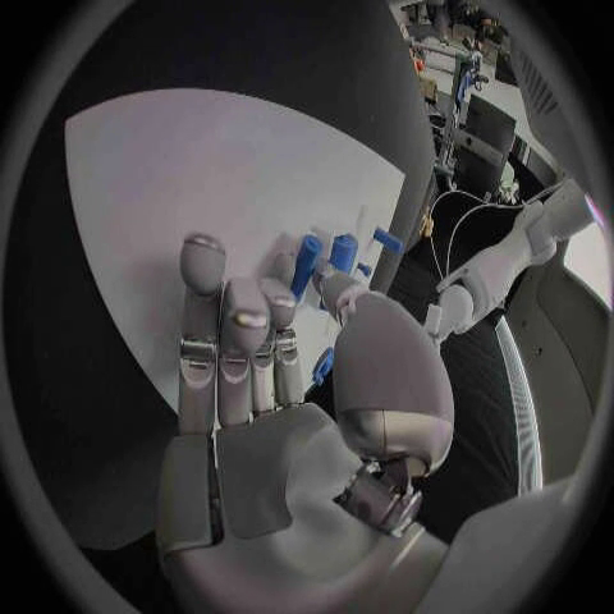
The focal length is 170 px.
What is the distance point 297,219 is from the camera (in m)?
0.12

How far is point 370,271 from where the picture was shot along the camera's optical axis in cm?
22.6

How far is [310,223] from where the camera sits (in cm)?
13.3

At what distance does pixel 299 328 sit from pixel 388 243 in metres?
0.15

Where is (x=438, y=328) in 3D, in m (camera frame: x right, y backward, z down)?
(0.318, -0.326, 0.040)

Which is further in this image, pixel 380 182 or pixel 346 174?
pixel 380 182

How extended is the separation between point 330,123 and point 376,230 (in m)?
0.15

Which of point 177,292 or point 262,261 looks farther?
point 262,261

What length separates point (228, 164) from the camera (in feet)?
0.23

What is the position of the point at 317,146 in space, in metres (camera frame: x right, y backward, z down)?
(0.011, -0.101, -0.091)

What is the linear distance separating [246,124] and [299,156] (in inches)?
1.64

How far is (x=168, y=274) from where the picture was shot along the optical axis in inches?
2.81

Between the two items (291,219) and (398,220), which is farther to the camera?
(398,220)

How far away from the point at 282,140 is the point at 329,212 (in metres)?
0.07

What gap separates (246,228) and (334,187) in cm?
8.4

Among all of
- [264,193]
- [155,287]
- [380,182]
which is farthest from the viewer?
[380,182]

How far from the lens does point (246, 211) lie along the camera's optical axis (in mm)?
90

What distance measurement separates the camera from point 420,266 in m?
2.36

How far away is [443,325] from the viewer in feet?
1.06

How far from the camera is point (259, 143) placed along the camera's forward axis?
0.247ft

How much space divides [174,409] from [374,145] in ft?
0.92

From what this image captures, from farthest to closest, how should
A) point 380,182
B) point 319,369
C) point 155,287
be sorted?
point 319,369, point 380,182, point 155,287

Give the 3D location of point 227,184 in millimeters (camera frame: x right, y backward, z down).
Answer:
(-38, -75, -50)
